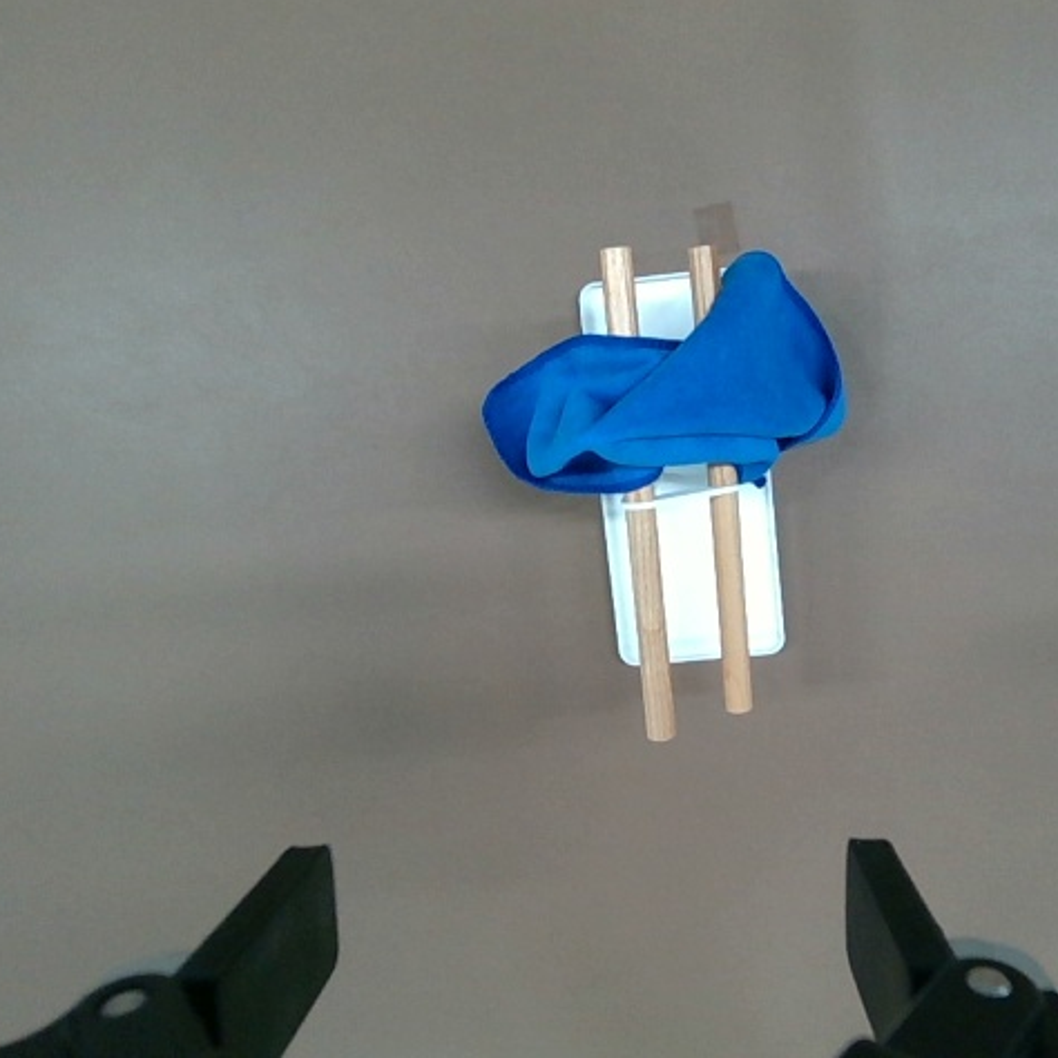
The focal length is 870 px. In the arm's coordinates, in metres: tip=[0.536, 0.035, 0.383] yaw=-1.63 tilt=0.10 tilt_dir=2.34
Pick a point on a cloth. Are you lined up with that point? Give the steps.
Cloth: pixel (606, 411)
Spot straight below the gripper: (665, 572)
Offset right in the image ≈ -0.024 m
Offset up in the image ≈ 0.080 m
Image right, in the arm's axes = (cos(yaw), sin(yaw)) = (cos(-1.63), sin(-1.63)) = (-0.059, -0.998)
Image up, in the arm's axes = (-sin(yaw), cos(yaw)) = (0.998, -0.059)
Move = offset right · image right + offset up · image up = -0.024 · (-0.059, -0.998) + 0.080 · (0.998, -0.059) = (0.081, 0.019) m
New position = tip + move = (0.536, 0.035) + (0.081, 0.019) = (0.617, 0.054) m
Distance to move = √(0.081² + 0.019²) = 0.083 m
Lined up (within 0.02 m)? 0.083 ≥ 0.02, so no
